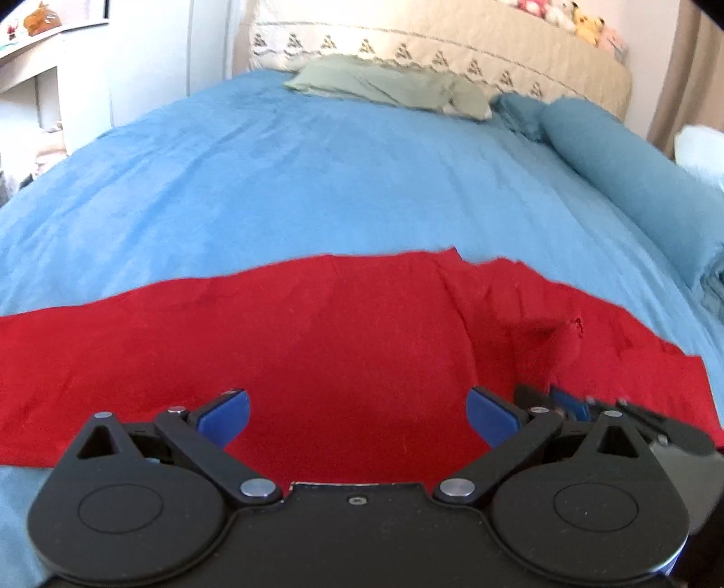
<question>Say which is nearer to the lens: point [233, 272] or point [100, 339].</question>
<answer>point [100, 339]</answer>
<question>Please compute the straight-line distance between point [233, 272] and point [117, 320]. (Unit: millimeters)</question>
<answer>101mm</answer>
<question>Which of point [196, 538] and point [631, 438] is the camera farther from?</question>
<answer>point [631, 438]</answer>
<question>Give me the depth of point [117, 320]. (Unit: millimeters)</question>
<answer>197mm</answer>
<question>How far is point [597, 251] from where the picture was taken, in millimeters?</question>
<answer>398mm</answer>
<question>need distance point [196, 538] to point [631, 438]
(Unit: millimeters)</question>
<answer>107mm</answer>
